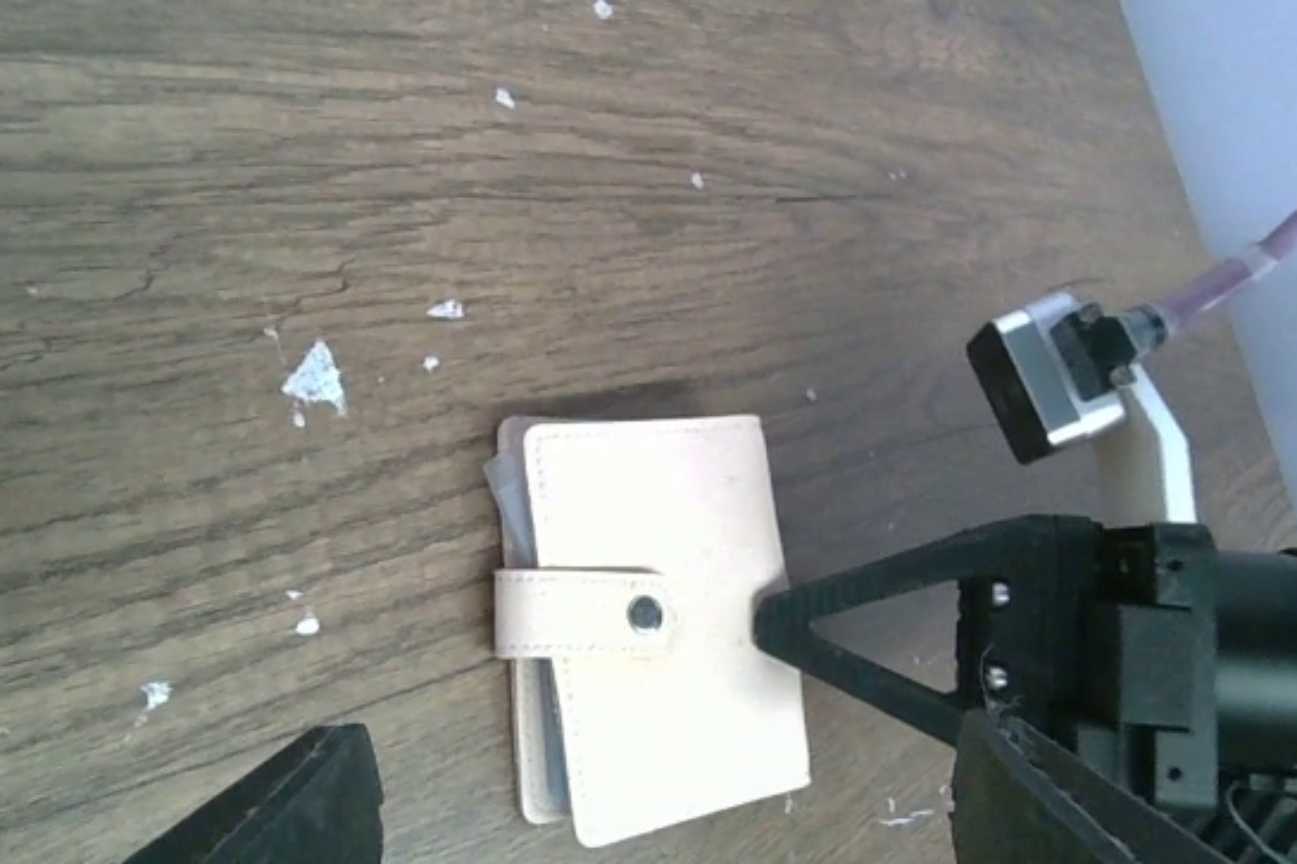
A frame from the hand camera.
the tan card holder observed depth	24 centimetres
approx. length of the tan card holder	10 centimetres
